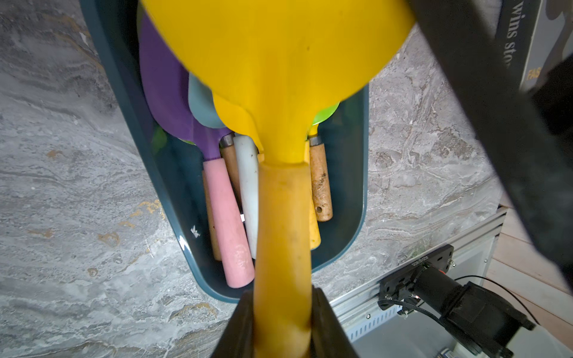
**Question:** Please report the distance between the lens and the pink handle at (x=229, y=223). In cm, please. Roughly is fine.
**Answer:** 16 centimeters

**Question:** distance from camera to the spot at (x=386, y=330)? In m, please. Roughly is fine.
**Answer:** 0.43 meters

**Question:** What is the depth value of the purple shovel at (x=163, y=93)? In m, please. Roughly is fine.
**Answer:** 0.13 meters

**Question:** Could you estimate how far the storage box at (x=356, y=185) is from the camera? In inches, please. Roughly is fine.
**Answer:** 8 inches

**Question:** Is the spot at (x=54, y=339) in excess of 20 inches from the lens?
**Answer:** no

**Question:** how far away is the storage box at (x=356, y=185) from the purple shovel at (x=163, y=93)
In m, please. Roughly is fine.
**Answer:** 0.17 meters

